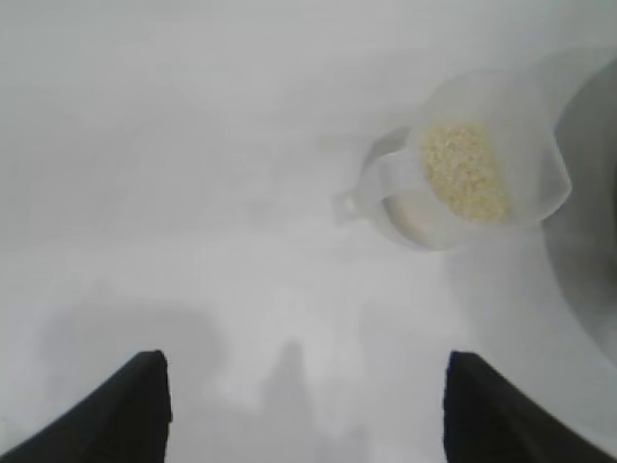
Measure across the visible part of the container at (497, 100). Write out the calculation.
True span ≈ 10.3 cm
Edge pixels: (351, 201), (551, 130)
Span in the image = √((551 − 351)² + (201 − 130)²) = 212 px
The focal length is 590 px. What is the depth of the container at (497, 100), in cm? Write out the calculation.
Distance from the camera = focal length × true span / span in the image = 590 × 10.3 / 212 = 28.7 cm
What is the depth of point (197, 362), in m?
0.29
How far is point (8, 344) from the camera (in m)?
0.28
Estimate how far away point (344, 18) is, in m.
0.33
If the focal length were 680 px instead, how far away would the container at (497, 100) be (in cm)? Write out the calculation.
Distance from the camera = focal length × true span / span in the image = 680 × 10.3 / 212 = 33.0 cm
